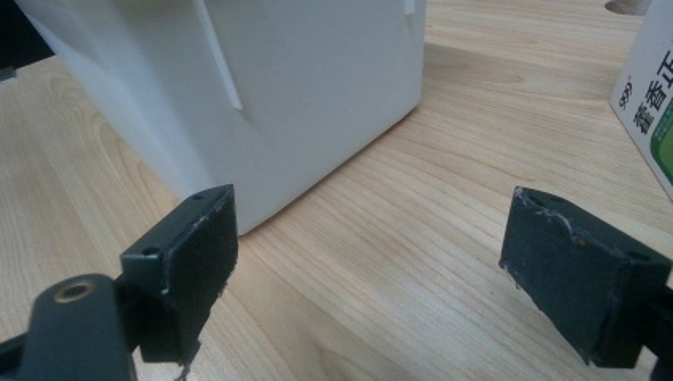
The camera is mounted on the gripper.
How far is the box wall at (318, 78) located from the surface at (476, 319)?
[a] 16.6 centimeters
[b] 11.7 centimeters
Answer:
[b]
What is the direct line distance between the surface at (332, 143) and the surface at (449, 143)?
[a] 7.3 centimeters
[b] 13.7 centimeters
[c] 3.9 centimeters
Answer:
[a]
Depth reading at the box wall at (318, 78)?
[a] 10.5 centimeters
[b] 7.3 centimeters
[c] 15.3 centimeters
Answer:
[c]
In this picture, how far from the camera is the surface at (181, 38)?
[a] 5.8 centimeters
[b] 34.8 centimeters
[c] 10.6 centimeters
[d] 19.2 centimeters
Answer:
[c]
